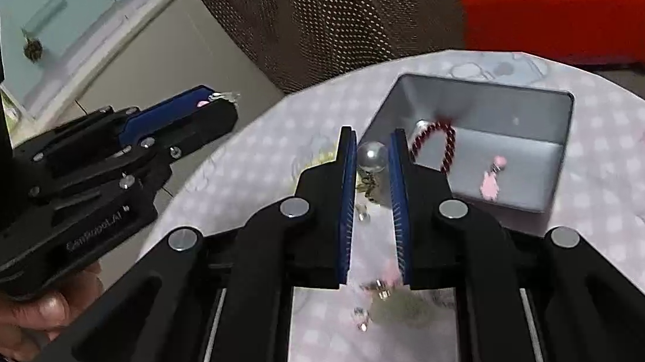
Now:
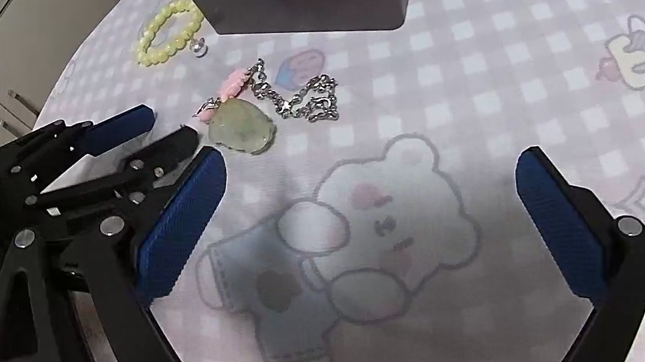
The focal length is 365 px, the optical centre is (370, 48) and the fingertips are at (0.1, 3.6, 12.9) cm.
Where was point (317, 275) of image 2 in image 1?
out of view
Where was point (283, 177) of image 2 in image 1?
[430, 348]
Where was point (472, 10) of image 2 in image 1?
[597, 239]
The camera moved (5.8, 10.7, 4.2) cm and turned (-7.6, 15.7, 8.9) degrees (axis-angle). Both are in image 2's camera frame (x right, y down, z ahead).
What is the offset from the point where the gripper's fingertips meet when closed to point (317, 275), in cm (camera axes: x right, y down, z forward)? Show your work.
Match in image 1: out of view, so can't triangulate
Depth by eye ≈ 13.3 cm
Right of the camera ≈ -2.3 cm
Down from the camera ≈ 9.7 cm
Offset = (right, down, depth) − fingertips = (-2.3, 9.7, 13.3) − (0.1, 3.6, 12.9) = (-2.4, 6.1, 0.4) cm
Between the fingers? no
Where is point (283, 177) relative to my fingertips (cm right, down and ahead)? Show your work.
Match in image 1: (430, 348)
Lens distortion: too large to triangulate
Depth by eye ≈ 16.8 cm
Right of the camera ≈ -4.3 cm
Down from the camera ≈ 6.3 cm
Offset = (right, down, depth) − fingertips = (-4.3, 6.3, 16.8) − (0.1, 3.6, 12.9) = (-4.4, 2.7, 3.9) cm
Between the fingers? no
